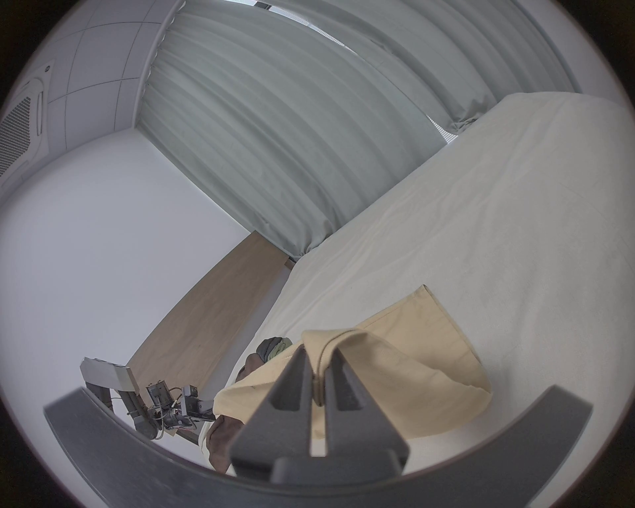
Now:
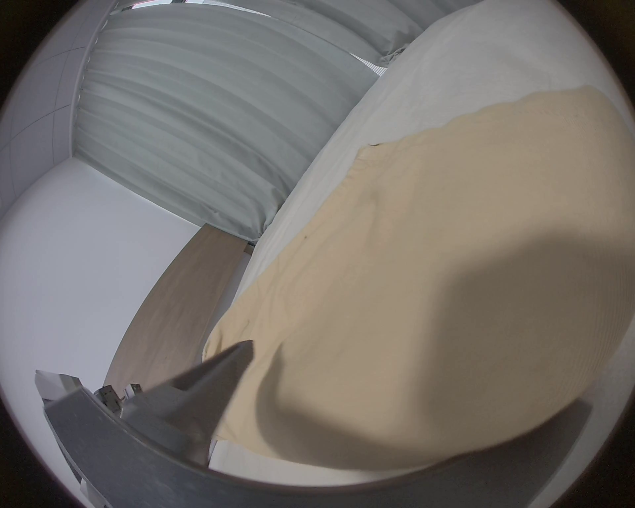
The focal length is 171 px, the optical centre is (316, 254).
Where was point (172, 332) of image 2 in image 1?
[210, 325]
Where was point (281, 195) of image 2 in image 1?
[331, 227]
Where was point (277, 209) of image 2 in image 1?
[323, 238]
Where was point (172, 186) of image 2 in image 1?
[232, 190]
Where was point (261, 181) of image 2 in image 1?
[316, 211]
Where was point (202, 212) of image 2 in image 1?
[254, 219]
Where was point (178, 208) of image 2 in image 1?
[233, 210]
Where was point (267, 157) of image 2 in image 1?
[327, 191]
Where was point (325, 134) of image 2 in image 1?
[384, 185]
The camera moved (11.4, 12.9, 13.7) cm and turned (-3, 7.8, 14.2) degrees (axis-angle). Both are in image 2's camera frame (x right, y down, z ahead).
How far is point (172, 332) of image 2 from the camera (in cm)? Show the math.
Same point in image 1: (210, 325)
Lens distortion: too large to triangulate
Depth ~ 66.6 cm
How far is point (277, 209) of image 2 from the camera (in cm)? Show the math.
Same point in image 1: (323, 238)
Lens distortion: small
With the camera's turn undone = (323, 238) rotated by (3, -7.8, -14.2) degrees = (295, 231)
Parallax in y = 231 - 209 = 22 px
Pixels from centre = 231 - 254 = -23 px
Depth = (focal length * move down - pixels from centre * move ahead) / parallax = (171 * 12.9 - (-23) * 13.7) / 22 = (2205.9 - (-315.1)) / 22 = 2521 / 22 = 114.6 cm
